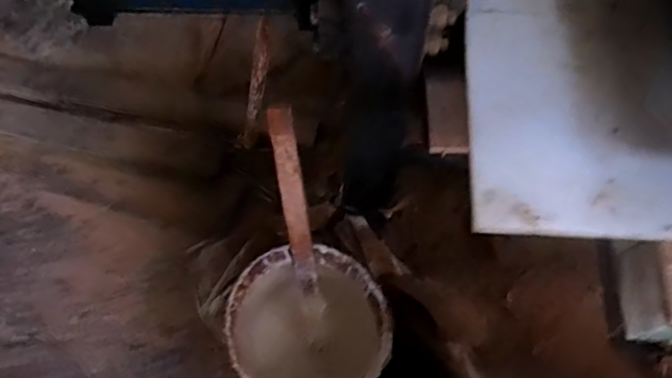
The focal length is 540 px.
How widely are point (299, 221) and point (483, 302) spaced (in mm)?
674

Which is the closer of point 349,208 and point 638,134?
point 638,134

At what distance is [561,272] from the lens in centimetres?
132.9

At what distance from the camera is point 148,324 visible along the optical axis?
1.34 metres

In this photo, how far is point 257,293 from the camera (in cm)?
111.1

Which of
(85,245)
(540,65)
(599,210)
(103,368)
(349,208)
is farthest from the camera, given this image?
(85,245)

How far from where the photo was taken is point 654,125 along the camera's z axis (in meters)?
0.61

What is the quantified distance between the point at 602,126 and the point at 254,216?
952mm

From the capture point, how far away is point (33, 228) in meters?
1.47

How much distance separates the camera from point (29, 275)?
1402mm

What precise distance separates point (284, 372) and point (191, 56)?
0.94 m

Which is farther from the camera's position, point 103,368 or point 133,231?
point 133,231

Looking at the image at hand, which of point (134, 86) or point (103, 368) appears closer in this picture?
point (103, 368)

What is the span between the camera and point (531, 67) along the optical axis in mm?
625

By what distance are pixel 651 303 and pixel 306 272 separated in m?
0.56

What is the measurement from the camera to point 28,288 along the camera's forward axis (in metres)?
1.39

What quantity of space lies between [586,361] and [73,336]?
1237 mm

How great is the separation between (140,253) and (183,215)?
0.15 m

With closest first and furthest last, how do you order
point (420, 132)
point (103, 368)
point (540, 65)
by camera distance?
point (540, 65) → point (420, 132) → point (103, 368)

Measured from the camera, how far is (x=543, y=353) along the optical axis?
1.30 meters

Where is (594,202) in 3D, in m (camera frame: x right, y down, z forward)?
(0.267, 0.014, 0.555)

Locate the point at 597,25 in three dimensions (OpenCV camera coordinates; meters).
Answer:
(0.323, -0.202, 0.662)

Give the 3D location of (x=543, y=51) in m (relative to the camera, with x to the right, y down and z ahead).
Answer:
(0.246, -0.164, 0.637)
